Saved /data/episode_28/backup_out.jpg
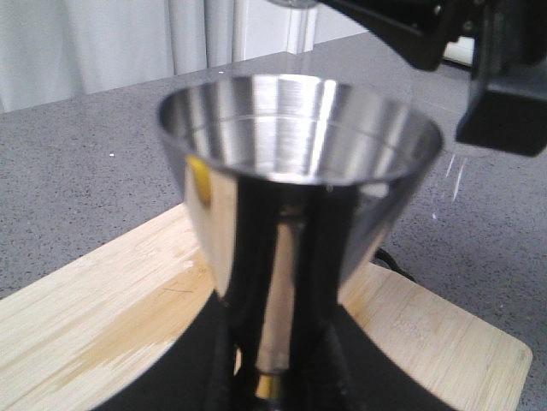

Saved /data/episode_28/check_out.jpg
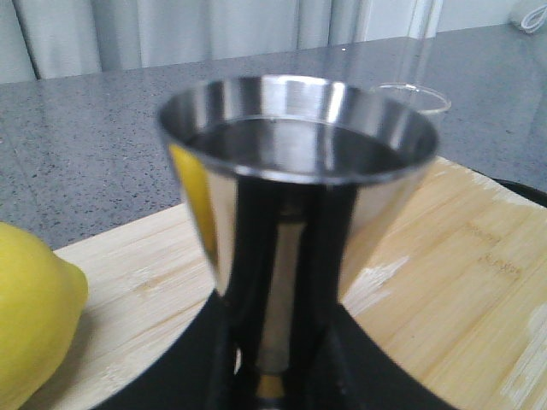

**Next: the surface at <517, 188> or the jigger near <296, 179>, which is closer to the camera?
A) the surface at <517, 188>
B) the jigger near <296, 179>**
B

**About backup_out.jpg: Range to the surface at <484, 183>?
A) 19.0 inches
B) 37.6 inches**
A

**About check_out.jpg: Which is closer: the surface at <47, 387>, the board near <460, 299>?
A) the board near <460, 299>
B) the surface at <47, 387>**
B

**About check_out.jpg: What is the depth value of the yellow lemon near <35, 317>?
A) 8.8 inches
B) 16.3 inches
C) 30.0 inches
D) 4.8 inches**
D

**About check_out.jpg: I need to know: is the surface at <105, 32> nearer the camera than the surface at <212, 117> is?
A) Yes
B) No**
B

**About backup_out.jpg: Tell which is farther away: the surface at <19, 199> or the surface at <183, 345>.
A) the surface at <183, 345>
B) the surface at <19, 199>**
B

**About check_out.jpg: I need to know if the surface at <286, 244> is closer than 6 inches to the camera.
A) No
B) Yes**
B

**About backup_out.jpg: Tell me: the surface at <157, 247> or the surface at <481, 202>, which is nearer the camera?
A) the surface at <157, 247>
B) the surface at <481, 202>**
A

